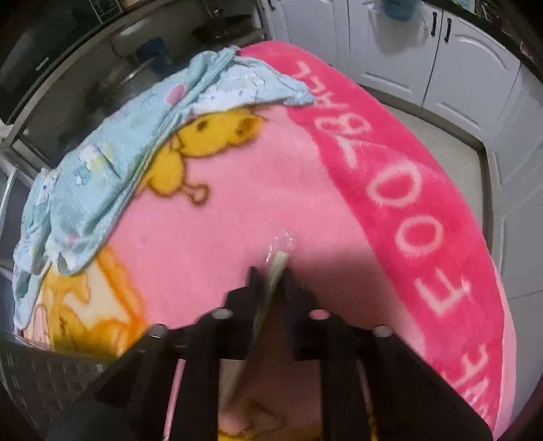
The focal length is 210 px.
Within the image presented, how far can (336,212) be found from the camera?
0.129 metres

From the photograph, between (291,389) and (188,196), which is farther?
(188,196)

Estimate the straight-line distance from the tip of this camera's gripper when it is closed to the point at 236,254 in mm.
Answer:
27

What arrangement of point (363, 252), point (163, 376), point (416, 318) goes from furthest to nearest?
point (363, 252)
point (416, 318)
point (163, 376)

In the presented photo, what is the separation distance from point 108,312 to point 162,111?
0.710 ft

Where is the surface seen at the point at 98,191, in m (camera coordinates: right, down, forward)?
(-0.182, -0.034, 0.164)

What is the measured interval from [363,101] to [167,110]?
0.695ft

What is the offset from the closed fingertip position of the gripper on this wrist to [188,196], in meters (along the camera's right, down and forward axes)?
(-0.065, -0.057, 0.027)

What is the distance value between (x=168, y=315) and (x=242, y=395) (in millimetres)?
73

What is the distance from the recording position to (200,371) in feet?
0.161

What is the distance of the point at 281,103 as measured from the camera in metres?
0.180

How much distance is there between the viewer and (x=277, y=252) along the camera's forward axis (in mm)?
125

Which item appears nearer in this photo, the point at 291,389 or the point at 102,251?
the point at 291,389

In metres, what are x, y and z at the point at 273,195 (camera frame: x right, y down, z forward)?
(0.003, -0.019, 0.142)

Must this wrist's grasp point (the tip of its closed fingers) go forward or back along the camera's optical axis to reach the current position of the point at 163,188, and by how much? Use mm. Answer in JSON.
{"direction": "forward", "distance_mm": 37}

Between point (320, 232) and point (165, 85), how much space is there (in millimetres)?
330

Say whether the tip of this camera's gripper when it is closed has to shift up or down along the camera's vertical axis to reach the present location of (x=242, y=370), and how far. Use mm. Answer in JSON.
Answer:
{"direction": "down", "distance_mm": 50}

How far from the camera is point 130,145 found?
178mm

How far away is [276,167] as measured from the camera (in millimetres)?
149

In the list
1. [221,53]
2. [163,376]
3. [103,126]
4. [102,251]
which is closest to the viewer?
[163,376]

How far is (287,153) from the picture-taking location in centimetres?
15.2

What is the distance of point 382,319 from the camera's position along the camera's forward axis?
0.097m

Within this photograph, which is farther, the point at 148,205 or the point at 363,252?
the point at 148,205

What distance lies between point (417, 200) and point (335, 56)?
1.057m

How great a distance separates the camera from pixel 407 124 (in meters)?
0.804

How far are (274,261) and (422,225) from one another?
10.2 cm

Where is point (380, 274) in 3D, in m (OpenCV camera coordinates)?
(0.066, 0.031, 0.109)
